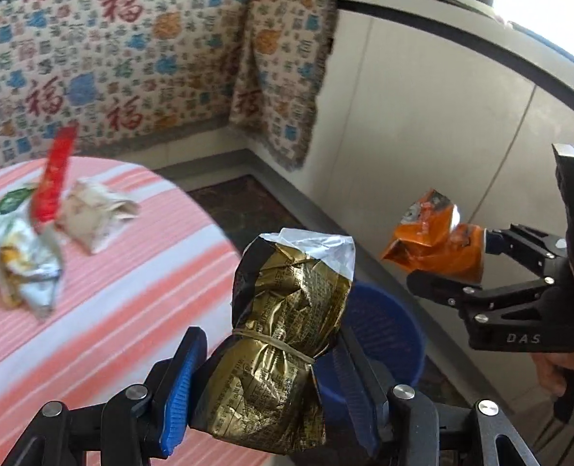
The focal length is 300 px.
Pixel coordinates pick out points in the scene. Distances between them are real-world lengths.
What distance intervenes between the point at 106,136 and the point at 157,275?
782mm

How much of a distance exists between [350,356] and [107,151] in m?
0.998

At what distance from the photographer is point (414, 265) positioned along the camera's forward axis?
0.566 ft

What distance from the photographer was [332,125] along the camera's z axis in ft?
2.690

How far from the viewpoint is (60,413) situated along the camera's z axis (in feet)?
0.173

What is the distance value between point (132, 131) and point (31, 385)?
88.5 centimetres

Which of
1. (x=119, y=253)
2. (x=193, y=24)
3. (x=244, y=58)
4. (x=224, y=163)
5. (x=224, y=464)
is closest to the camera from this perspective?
(x=224, y=464)

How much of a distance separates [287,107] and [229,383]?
893 mm

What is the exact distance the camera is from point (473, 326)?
4.70 inches

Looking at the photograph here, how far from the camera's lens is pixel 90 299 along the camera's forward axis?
21.7cm

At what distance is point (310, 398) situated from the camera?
0.090m

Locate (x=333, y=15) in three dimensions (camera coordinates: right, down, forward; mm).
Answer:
(133, -589, 646)

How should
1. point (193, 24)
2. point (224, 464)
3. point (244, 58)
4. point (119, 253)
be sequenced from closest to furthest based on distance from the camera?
point (224, 464), point (119, 253), point (193, 24), point (244, 58)

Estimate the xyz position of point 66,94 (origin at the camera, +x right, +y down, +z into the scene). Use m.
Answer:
(-0.613, -0.414, 0.612)

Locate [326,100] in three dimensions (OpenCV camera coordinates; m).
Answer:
(0.116, -0.383, 0.804)

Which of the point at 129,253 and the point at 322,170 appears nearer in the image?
the point at 129,253

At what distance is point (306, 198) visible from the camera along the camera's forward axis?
1039mm

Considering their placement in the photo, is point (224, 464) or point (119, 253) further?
point (119, 253)

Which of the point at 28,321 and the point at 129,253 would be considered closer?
the point at 28,321

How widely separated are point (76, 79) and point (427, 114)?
90.8cm

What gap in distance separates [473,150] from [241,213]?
78.0 centimetres

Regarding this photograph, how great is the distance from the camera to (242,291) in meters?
0.105

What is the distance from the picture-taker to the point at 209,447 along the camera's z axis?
0.154 metres
